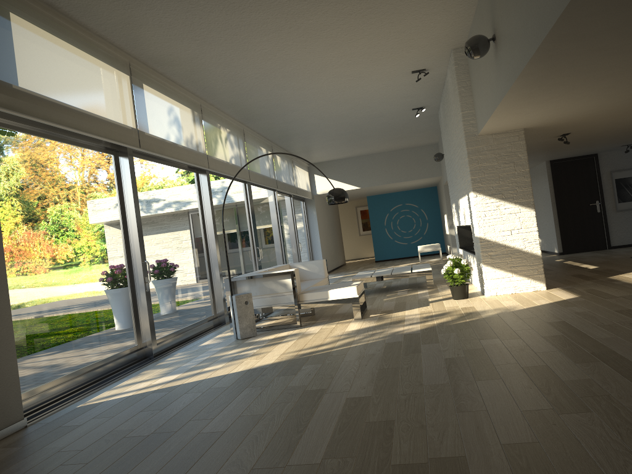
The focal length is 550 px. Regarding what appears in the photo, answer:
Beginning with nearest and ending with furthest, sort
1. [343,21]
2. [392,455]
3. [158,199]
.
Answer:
[392,455]
[343,21]
[158,199]

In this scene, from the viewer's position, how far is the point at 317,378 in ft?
12.4

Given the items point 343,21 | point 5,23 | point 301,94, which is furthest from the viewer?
point 301,94

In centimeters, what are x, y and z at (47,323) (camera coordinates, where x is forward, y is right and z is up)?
(417, -205, -71)

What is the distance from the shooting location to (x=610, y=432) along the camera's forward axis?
2237mm

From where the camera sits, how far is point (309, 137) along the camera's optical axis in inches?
436

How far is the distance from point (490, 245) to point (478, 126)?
1440mm

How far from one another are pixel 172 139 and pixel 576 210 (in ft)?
28.0

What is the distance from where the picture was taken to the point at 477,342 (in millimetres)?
4220

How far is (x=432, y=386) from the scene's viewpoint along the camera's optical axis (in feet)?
10.5

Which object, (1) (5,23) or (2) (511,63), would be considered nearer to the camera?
(1) (5,23)

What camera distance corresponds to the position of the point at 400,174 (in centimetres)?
1443

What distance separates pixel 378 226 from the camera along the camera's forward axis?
707 inches

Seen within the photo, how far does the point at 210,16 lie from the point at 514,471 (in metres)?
4.35

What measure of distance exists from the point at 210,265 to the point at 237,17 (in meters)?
3.41

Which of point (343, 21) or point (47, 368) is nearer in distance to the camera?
point (47, 368)

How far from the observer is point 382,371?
12.2ft

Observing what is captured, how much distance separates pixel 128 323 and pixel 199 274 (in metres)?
1.70

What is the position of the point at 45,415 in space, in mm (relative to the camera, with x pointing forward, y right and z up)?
(3706, -1833, -1253)

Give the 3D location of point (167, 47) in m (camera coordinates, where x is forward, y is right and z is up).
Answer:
(5.47, -1.48, 1.82)

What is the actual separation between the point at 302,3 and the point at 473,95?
2637mm

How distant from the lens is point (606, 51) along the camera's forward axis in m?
3.72
